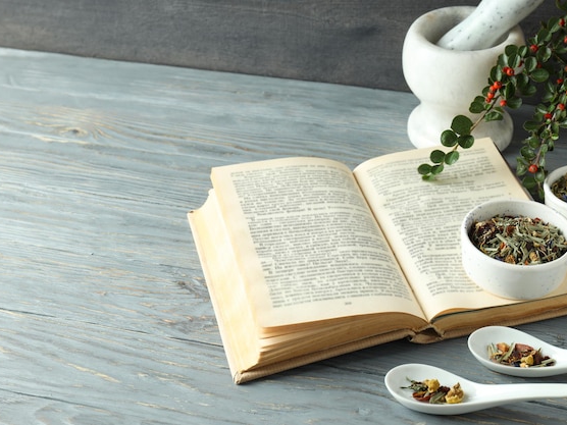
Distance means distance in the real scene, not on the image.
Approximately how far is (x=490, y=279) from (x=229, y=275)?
0.93ft

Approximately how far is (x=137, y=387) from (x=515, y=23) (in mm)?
669

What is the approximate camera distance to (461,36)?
1102 millimetres

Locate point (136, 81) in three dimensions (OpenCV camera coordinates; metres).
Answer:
(-0.25, -0.22, 1.39)

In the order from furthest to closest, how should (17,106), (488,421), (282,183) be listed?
1. (17,106)
2. (282,183)
3. (488,421)

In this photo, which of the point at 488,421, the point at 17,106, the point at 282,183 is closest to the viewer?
the point at 488,421

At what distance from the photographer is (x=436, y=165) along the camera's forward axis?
1.02 metres

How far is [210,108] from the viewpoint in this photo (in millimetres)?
1317

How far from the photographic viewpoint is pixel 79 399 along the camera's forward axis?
809mm

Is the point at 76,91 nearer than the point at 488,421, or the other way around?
the point at 488,421

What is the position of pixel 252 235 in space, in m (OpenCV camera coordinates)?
(-0.04, 0.03, 0.93)

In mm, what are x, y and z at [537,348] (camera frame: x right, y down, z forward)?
(261, 139, 838)

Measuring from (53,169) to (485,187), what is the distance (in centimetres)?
60

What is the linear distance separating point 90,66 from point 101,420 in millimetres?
816

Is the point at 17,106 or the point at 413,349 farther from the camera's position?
the point at 17,106

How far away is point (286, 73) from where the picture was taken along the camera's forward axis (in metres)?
1.41

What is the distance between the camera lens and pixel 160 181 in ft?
3.74

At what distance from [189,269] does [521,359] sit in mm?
393

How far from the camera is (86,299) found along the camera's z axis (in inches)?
36.7

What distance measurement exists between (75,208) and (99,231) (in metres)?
0.07

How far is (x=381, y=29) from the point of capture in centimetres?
133

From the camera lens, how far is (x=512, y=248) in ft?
2.86
